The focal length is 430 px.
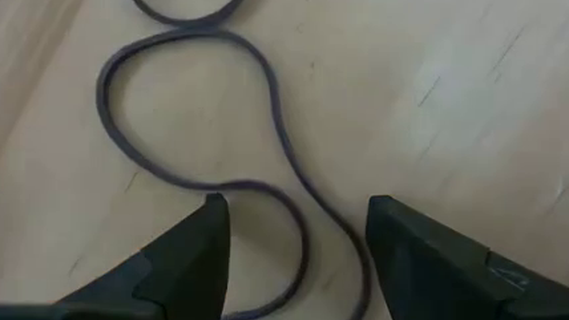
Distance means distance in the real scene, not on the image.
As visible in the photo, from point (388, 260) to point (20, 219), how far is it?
9.5cm

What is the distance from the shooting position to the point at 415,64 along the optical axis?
0.335 ft

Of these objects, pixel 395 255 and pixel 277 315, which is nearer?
pixel 395 255

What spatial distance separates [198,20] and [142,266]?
0.06 m

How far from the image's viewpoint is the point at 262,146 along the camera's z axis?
107 mm

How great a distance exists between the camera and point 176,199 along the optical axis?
110 mm

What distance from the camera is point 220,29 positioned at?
0.10 meters

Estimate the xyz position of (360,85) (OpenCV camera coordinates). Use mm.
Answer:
(18, -18, 104)

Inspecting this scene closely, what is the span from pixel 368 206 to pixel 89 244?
7.4 cm

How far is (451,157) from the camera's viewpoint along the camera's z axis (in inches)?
4.14

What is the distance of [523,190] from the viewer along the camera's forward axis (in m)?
0.11

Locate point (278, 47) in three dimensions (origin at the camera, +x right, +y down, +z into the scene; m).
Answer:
(-0.002, -0.027, 0.103)

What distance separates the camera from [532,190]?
0.10 meters

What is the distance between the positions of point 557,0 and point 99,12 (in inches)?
4.28

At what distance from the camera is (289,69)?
0.10m

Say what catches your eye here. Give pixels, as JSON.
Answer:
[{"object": "dark rubber band", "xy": [239, 185]}]
